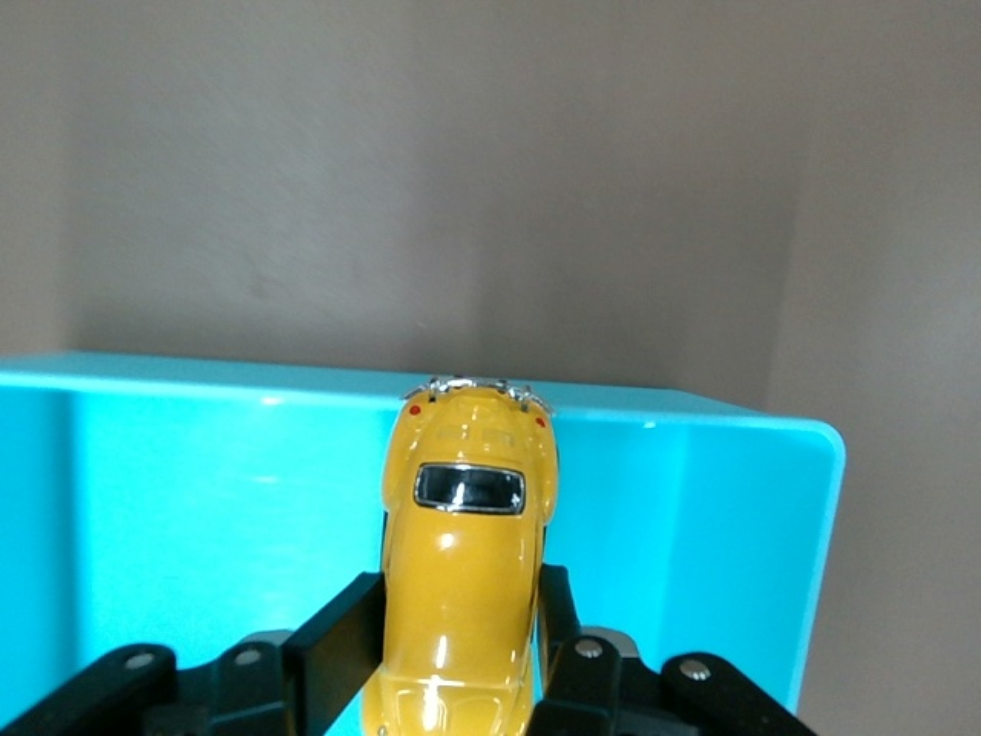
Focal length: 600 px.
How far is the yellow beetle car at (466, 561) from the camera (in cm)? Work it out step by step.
Physical size ≈ 3.9 cm
Edges: (382, 553), (538, 568)
Size in pixels = √((538 - 382)² + (568 - 553)²) = 157 px
Distance from the camera = focal length × physical size / size in pixels = 600 × 3.9 / 157 = 14.9 cm
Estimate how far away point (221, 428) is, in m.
0.276
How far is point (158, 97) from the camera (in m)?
0.251
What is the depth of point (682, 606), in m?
0.306
